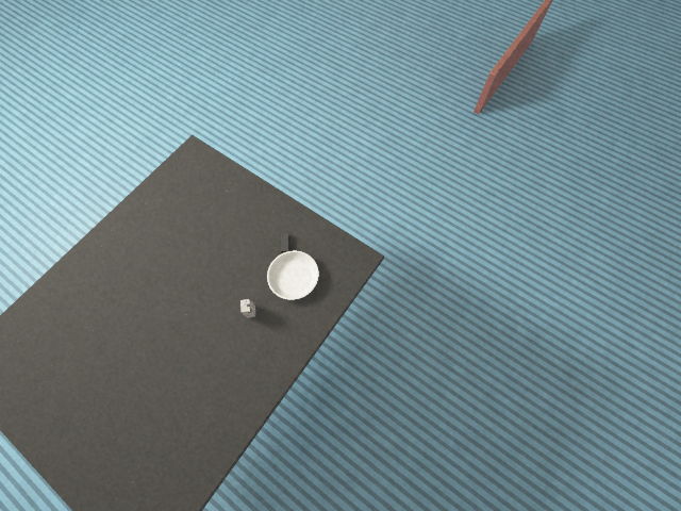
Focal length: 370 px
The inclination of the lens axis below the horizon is 68 deg.
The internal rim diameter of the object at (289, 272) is 136 mm.
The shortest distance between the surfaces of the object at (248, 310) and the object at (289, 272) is 59 mm.
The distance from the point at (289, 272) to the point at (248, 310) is 166 mm.
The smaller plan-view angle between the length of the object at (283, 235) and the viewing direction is 1 deg.
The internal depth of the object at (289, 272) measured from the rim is 21 mm.
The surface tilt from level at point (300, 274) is 0 deg.
